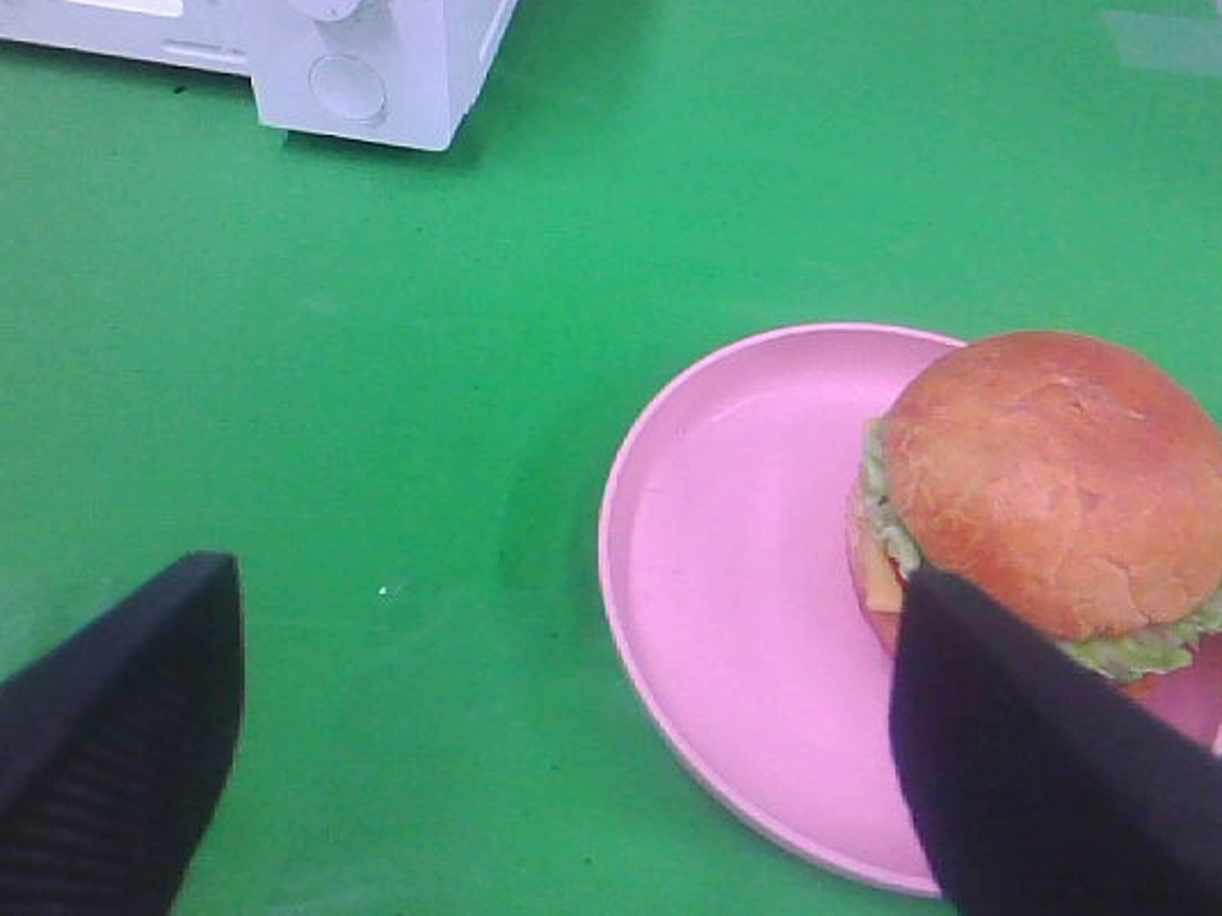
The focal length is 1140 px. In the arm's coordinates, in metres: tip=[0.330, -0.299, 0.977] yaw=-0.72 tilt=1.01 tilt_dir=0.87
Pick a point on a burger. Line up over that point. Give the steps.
Burger: at (1054, 503)
Spot straight below the gripper: below the picture
Offset right in the picture ≈ 0.121 m
Offset up in the picture ≈ 0.096 m
Picture right, in the arm's axes = (cos(yaw), sin(yaw)) = (cos(-0.72), sin(-0.72)) = (0.752, -0.659)
Picture up, in the arm's axes = (-sin(yaw), cos(yaw)) = (0.659, 0.752)
Move = offset right × picture right + offset up × picture up = 0.121 × (0.752, -0.659) + 0.096 × (0.659, 0.752) = (0.154, -0.008) m
New position = tip + move = (0.330, -0.299) + (0.154, -0.008) = (0.484, -0.307) m
Length of the move = √(0.154² + (-0.008)²) = 0.154 m
Lined up to begin with (within 0.02 m)? 0.154 ≥ 0.02, so no
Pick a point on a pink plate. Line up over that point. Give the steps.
Pink plate: at (764, 595)
Spot straight below the gripper: below the picture
Offset right in the picture ≈ 0.063 m
Offset up in the picture ≈ 0.116 m
Picture right, in the arm's axes = (cos(yaw), sin(yaw)) = (cos(-0.72), sin(-0.72)) = (0.752, -0.659)
Picture up, in the arm's axes = (-sin(yaw), cos(yaw)) = (0.659, 0.752)
Move = offset right × picture right + offset up × picture up = 0.063 × (0.752, -0.659) + 0.116 × (0.659, 0.752) = (0.124, 0.046) m
New position = tip + move = (0.330, -0.299) + (0.124, 0.046) = (0.454, -0.253) m
Length of the move = √(0.124² + 0.046²) = 0.132 m
Lined up to begin with (within 0.02 m)? 0.132 ≥ 0.02, so no
